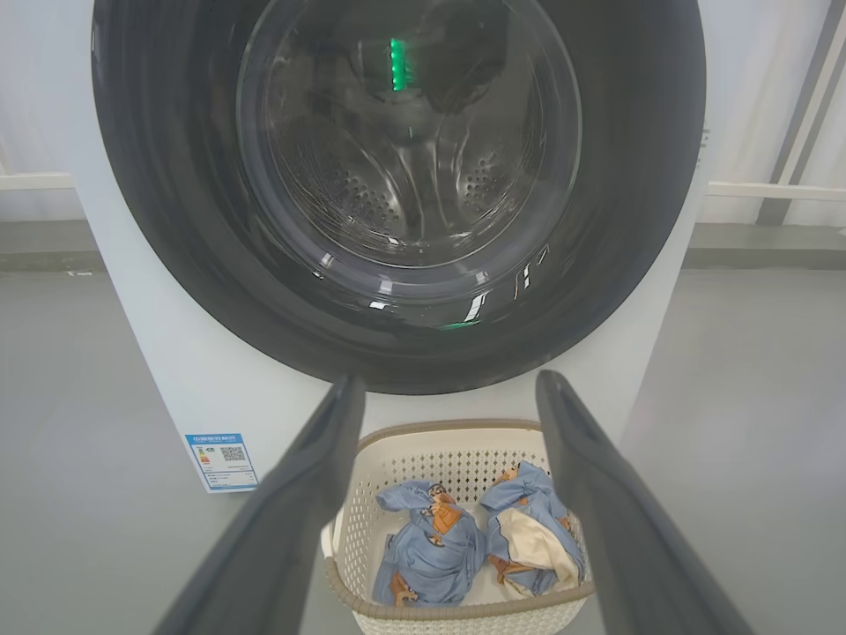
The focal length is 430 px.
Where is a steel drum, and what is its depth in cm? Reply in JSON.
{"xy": [392, 194], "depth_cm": 44.6}
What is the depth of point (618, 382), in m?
0.566
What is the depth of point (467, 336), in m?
0.456
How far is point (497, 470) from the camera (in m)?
0.596
